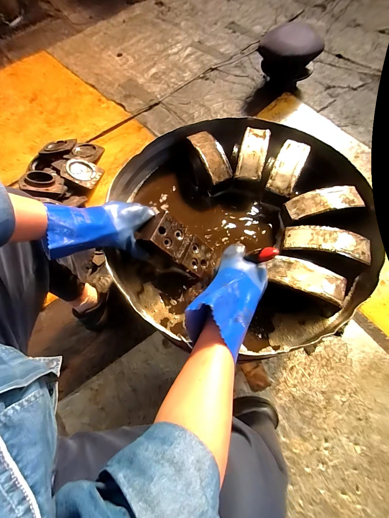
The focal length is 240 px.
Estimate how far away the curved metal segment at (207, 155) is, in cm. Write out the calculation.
Edge pixels: (198, 132), (225, 181)
True size: about 13.5 cm
Apparent size = sqrt((225 - 198)^2 + (181 - 132)^2) = 56 px
Depth = focal length * true size / apparent size = 240 * 13.5 / 56 = 57.9 cm
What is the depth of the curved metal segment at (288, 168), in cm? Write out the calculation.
Edge pixels: (298, 142), (275, 193)
True size: about 13.0 cm
Apparent size = sqrt((298 - 275)^2 + (193 - 142)^2) = 56 px
Depth = focal length * true size / apparent size = 240 * 13.0 / 56 = 55.7 cm
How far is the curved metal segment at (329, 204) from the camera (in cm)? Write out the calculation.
Edge pixels: (285, 209), (359, 194)
True size: about 15.8 cm
Apparent size = sqrt((359 - 285)^2 + (209 - 194)^2) = 76 px
Depth = focal length * true size / apparent size = 240 * 15.8 / 76 = 49.9 cm
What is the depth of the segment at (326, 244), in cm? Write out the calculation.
Edge pixels: (284, 234), (370, 250)
True size: about 16.9 cm
Apparent size = sqrt((370 - 284)^2 + (250 - 234)^2) = 87 px
Depth = focal length * true size / apparent size = 240 * 16.9 / 87 = 46.6 cm
